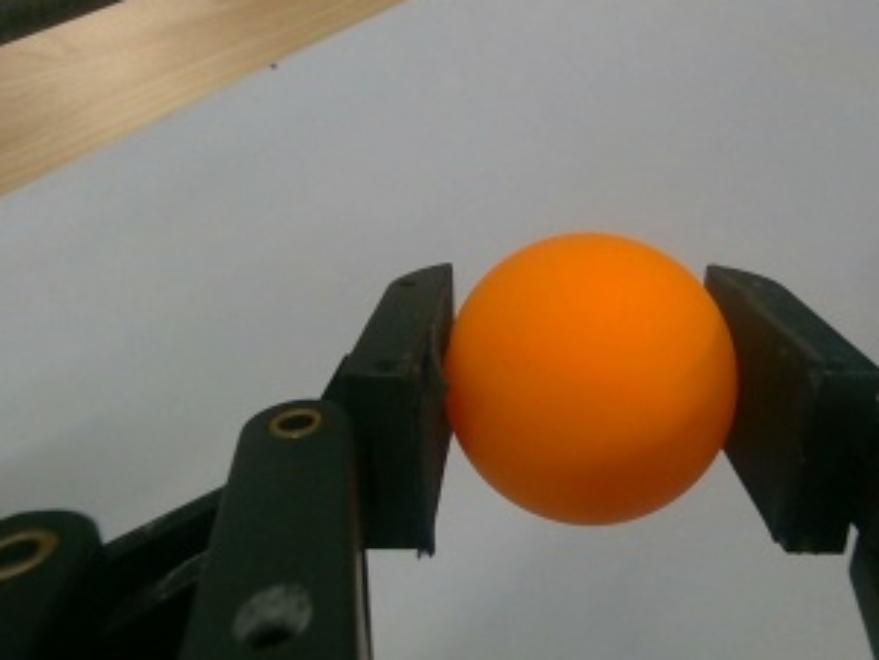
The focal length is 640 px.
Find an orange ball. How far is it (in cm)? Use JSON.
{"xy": [588, 357], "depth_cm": 8.0}
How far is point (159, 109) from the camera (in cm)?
31.8
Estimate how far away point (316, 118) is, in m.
0.310
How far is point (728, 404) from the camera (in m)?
0.088
